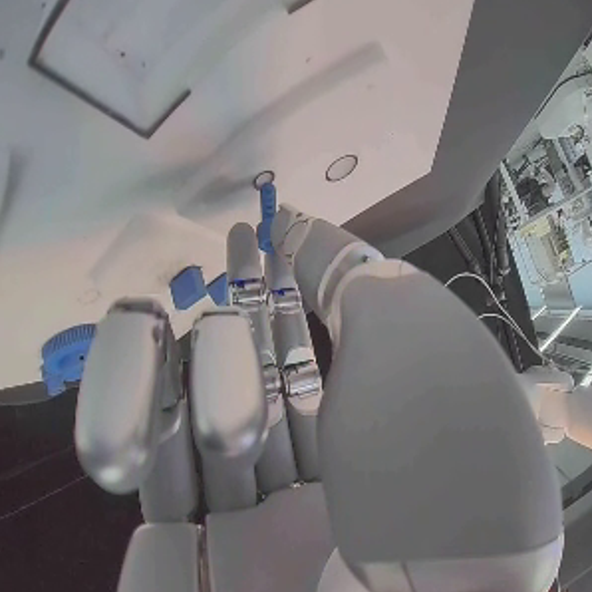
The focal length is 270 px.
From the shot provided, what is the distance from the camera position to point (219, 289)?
214 millimetres

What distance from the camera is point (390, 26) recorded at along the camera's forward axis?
8.3cm

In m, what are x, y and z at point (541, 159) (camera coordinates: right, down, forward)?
(2.801, -1.387, 2.152)

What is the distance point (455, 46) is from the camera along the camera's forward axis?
98 millimetres

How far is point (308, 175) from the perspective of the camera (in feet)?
0.500

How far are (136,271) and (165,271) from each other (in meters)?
0.021

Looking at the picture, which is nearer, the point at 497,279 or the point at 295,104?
the point at 295,104

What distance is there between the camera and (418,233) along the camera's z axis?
1.499 feet

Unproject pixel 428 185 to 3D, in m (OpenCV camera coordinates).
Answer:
(0.141, -0.100, 0.263)

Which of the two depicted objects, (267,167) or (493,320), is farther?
(493,320)

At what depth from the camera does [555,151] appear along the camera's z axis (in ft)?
6.243

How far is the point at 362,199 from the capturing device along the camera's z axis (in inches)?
8.65

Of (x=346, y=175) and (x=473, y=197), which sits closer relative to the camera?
(x=346, y=175)

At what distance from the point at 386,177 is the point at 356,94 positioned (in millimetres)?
103

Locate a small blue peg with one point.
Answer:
(265, 211)

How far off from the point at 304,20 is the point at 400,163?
14.3 centimetres

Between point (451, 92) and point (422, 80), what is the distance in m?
0.035

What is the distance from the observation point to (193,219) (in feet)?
0.463
